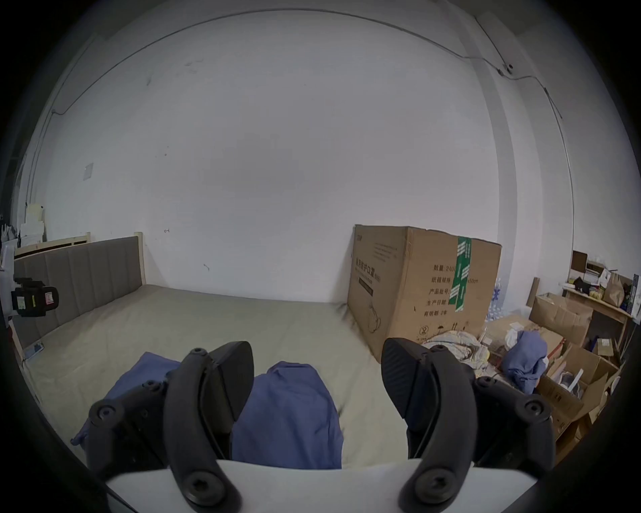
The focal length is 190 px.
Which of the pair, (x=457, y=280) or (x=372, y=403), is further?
(x=457, y=280)

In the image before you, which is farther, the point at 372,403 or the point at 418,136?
the point at 418,136

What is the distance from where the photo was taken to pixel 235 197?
1042 millimetres

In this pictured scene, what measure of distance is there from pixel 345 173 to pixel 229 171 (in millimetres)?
710

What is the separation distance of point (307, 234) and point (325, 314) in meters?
0.475

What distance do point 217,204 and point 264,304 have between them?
2.209 feet

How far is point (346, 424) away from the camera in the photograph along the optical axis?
1.162 ft

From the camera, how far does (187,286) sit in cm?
109.6

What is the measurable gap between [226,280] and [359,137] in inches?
48.94

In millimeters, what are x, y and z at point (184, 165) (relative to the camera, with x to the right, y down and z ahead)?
(-904, -606, 961)

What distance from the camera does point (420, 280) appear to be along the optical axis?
564 millimetres

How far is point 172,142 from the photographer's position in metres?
0.912

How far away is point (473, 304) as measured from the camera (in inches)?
23.95

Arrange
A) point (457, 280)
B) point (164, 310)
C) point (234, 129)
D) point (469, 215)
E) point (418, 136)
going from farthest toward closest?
point (469, 215)
point (418, 136)
point (234, 129)
point (164, 310)
point (457, 280)

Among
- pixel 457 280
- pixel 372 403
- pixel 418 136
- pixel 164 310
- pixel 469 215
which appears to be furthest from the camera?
pixel 469 215

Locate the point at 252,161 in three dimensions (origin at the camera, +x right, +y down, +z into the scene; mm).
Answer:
(-411, -576, 1015)

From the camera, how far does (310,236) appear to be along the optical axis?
1.129 m

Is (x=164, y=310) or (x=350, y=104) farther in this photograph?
(x=350, y=104)

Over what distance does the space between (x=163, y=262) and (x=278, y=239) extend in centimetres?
87.0

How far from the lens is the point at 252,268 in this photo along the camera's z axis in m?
1.124

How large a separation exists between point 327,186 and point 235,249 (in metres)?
0.674

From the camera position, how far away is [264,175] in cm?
103.8

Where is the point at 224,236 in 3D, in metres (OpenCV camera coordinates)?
(-0.587, -0.126, 1.075)
